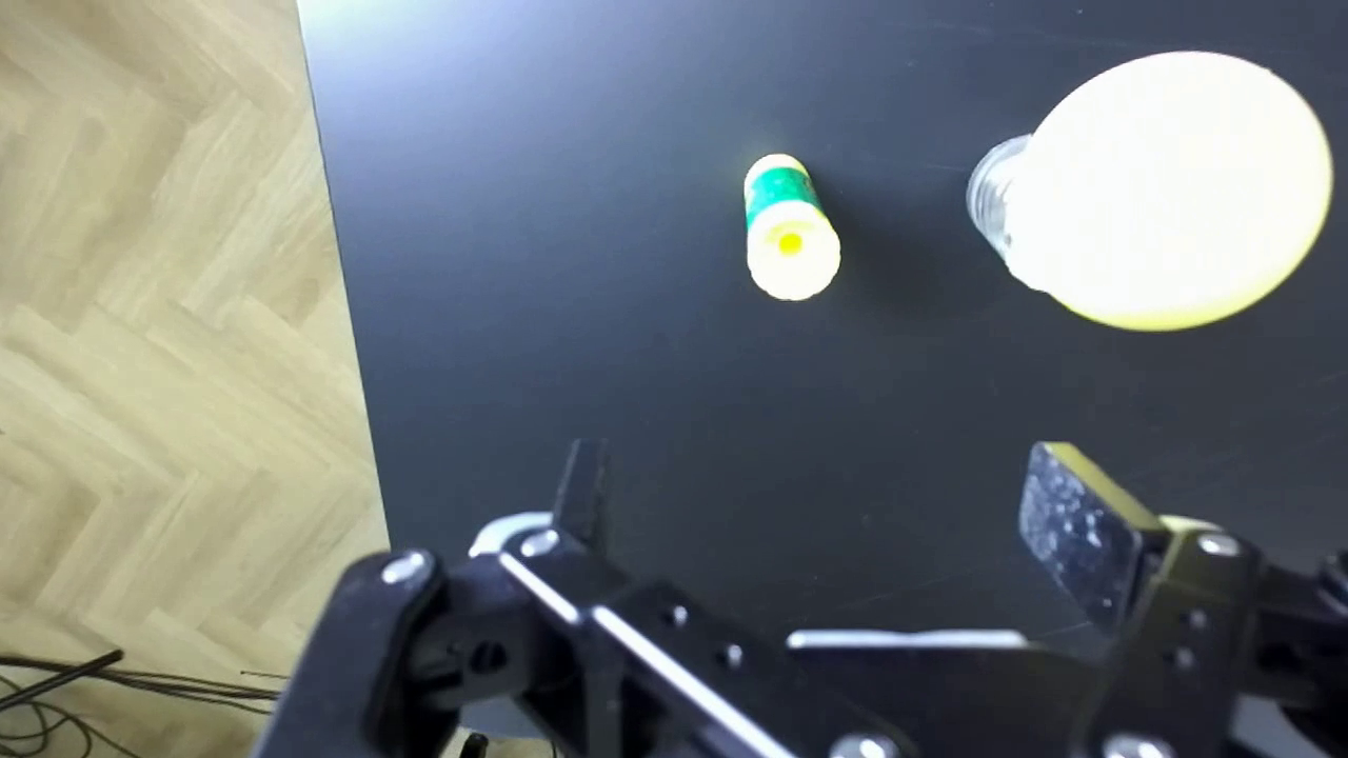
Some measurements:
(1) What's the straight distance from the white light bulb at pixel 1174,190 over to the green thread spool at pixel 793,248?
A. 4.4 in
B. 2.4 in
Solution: A
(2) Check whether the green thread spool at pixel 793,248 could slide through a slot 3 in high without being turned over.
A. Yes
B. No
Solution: B
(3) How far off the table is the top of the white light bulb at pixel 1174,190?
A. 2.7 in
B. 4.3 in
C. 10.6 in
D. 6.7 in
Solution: D
